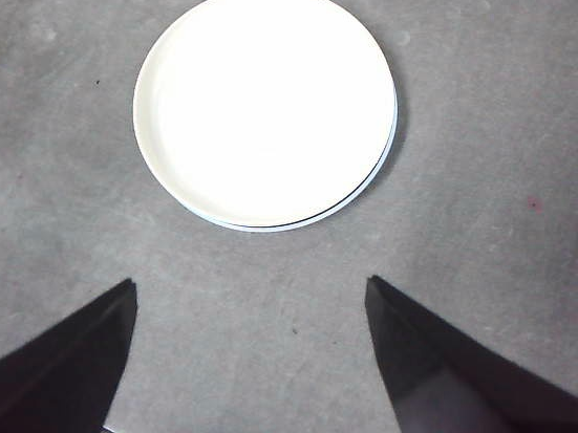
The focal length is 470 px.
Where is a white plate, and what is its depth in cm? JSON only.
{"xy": [264, 103], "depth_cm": 40.3}
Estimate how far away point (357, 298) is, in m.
0.34
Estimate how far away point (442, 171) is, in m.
0.36
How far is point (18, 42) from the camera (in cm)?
46.8
